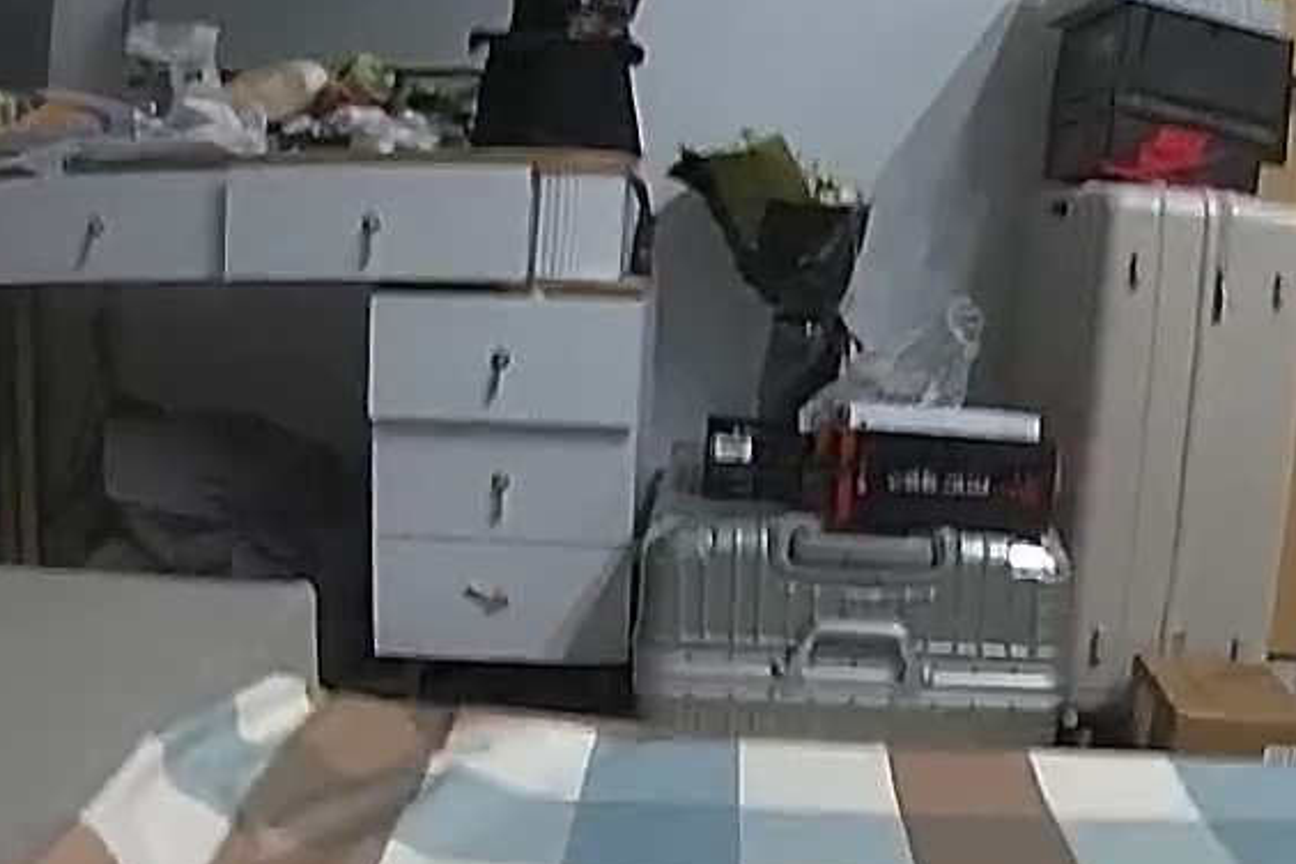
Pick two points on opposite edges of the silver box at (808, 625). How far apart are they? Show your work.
Physical size ≈ 46.9 cm
Endpoints: (639, 609), (1064, 651)
Apparent size = sqrt((1064 - 639)^2 + (651 - 609)^2) = 427 px
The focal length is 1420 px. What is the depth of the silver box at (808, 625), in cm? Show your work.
Depth = focal length * physical size / apparent size = 1420 * 46.9 / 427 = 156.0 cm
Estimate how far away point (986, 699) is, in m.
1.566
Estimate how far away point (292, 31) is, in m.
1.860
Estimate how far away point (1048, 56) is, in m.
2.058
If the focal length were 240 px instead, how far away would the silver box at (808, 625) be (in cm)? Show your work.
Depth = focal length * physical size / apparent size = 240 * 46.9 / 427 = 26.4 cm
